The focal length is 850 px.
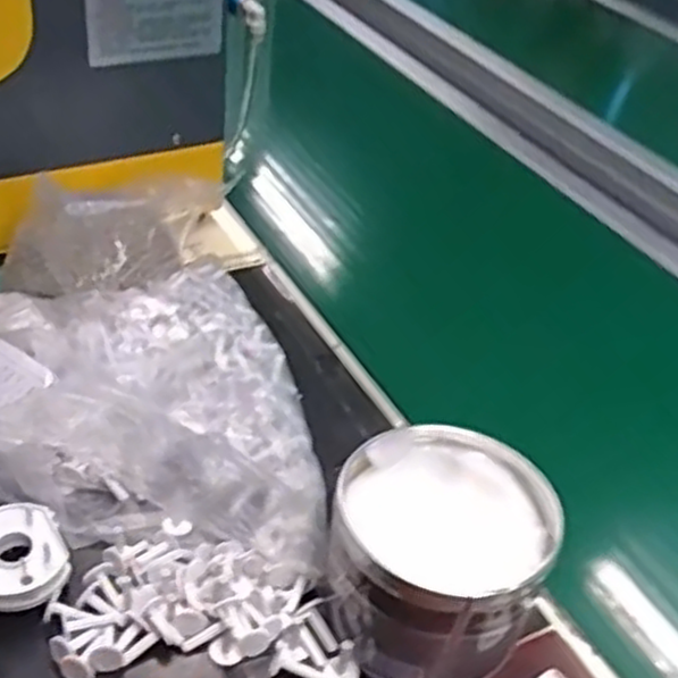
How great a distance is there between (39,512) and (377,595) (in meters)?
0.221

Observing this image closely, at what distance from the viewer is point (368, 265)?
204.8cm

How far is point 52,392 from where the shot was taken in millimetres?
573

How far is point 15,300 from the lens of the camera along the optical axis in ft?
2.179

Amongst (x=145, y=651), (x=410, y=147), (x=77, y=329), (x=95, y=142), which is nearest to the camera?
(x=145, y=651)

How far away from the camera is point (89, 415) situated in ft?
1.841

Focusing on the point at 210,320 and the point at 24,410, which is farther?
the point at 210,320

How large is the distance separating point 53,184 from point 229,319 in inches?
8.04

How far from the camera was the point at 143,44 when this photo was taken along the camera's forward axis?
29.27 inches

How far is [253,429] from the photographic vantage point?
630 millimetres

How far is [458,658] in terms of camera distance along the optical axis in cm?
49.0

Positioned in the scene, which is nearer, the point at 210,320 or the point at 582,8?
the point at 210,320

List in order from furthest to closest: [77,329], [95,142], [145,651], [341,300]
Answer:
[341,300], [95,142], [77,329], [145,651]

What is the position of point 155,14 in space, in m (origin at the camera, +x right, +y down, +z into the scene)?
(-0.154, -0.270, 0.720)

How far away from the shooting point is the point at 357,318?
1967 mm

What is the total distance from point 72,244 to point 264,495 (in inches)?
10.79

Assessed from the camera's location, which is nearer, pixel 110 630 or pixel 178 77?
pixel 110 630

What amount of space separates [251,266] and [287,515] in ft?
1.034

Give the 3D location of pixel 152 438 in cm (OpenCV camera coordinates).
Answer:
(-13.2, 7.0, 58.5)

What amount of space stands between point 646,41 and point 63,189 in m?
1.844

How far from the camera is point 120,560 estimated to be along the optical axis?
0.537 m

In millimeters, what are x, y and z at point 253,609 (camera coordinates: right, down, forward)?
(-53, 170, 519)

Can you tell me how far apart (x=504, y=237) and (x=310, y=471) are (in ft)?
4.283
